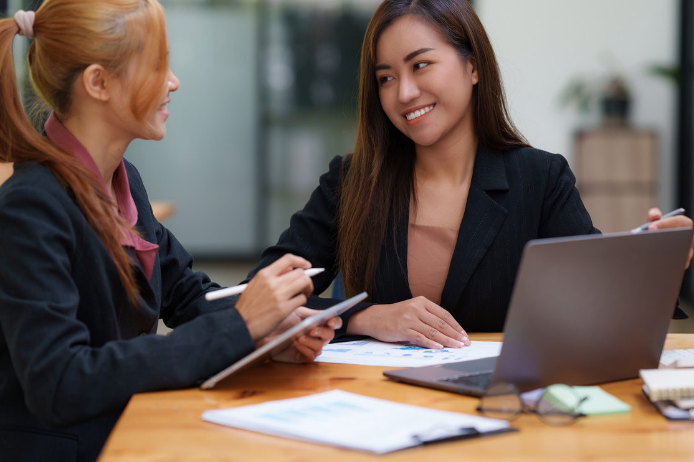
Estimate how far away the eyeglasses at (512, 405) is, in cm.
261.0
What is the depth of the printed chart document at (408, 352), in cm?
299.2
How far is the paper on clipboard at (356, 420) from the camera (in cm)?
256.9
